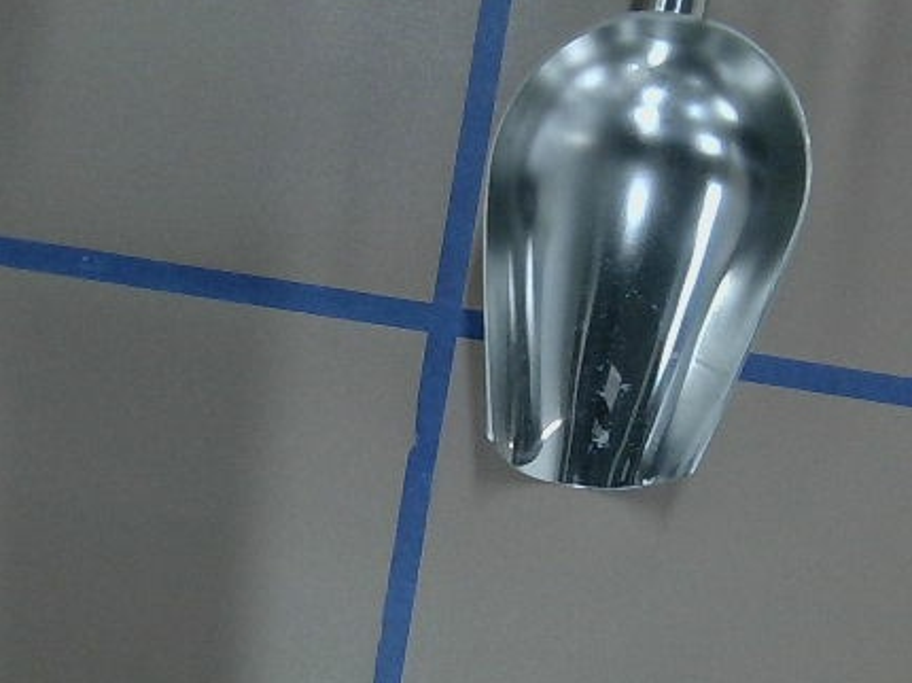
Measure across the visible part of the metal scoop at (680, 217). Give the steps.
Physical size ≈ 9.4 cm
Opposite edges: (484, 217), (802, 217)
Size in the image = 802 − 484 = 318 px
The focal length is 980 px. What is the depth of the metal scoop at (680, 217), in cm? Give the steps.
Depth = focal length × physical size ÷ size in the image = 980 × 9.4 ÷ 318 = 29.0 cm
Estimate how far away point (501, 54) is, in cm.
32.6
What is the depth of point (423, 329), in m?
0.331
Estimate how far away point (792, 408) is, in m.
0.335
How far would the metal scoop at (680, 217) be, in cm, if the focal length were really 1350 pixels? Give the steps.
Depth = focal length × physical size ÷ size in the image = 1350 × 9.4 ÷ 318 = 39.9 cm
